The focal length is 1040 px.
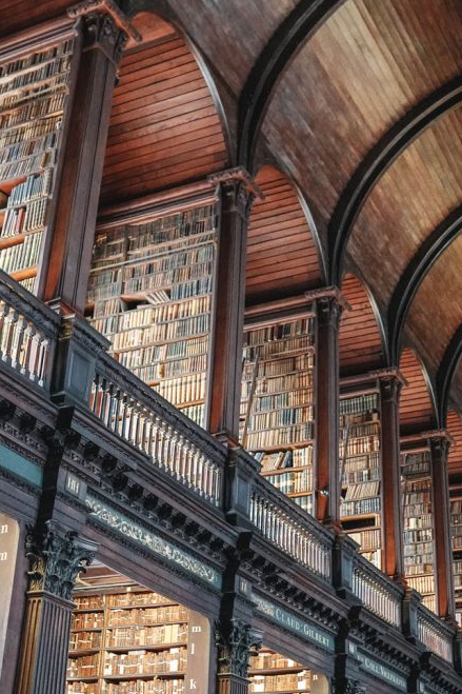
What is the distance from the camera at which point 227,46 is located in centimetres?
1034

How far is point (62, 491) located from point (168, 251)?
398cm

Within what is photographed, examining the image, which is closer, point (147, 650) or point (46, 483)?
point (46, 483)

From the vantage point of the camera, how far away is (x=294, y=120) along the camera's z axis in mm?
11495

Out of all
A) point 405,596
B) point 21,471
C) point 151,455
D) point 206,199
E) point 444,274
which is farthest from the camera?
point 444,274

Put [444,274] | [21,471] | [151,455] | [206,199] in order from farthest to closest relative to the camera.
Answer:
[444,274] → [206,199] → [151,455] → [21,471]

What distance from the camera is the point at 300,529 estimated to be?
10099 mm

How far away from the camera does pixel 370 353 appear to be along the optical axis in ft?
45.7

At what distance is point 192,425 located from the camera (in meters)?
8.42

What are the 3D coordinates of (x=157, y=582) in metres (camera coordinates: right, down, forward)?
(-0.55, 1.76, 7.75)

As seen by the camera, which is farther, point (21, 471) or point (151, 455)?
point (151, 455)

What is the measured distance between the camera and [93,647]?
8873mm

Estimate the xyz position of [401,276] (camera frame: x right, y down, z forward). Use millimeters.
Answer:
(2342, -968, 14254)

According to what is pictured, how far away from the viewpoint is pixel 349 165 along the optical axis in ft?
41.0

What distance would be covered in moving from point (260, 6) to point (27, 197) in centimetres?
377

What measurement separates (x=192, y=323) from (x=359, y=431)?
15.4 ft

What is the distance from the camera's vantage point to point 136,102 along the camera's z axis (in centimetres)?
1024

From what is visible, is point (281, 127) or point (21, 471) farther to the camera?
point (281, 127)

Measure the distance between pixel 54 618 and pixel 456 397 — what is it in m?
11.4

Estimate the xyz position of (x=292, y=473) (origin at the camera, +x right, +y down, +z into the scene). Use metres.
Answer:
(0.68, 1.41, 11.52)

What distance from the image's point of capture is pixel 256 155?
1062cm

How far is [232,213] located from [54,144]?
2.39 meters

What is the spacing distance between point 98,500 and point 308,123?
5.99 m
